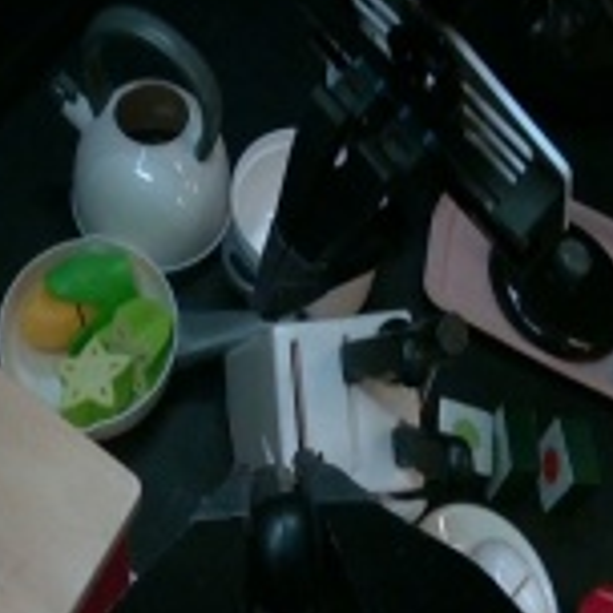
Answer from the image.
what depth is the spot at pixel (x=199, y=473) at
The camera is 38.8 cm from the spot at pixel (x=199, y=473).

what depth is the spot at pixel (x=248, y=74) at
The camera is 59.1 cm from the spot at pixel (x=248, y=74).

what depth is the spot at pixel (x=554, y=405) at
The camera is 45.5 cm from the spot at pixel (x=554, y=405).

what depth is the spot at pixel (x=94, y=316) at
The camera is 38.9 cm from the spot at pixel (x=94, y=316).

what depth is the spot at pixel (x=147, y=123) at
The camera is 45.2 cm from the spot at pixel (x=147, y=123).

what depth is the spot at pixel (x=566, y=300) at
The camera is 48.5 cm from the spot at pixel (x=566, y=300).

